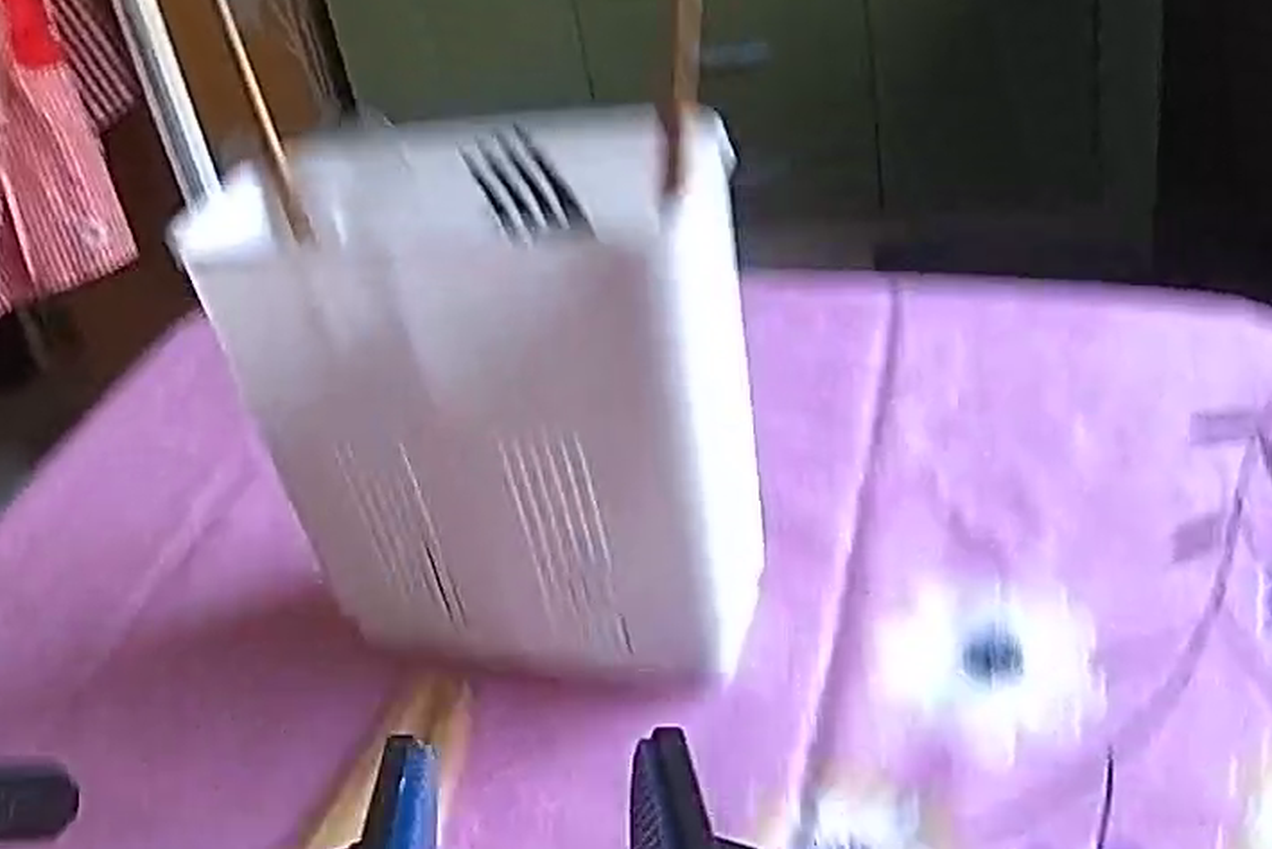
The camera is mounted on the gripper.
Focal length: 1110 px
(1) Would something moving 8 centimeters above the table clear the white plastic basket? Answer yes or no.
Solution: No
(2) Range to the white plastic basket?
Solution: 29.0 centimeters
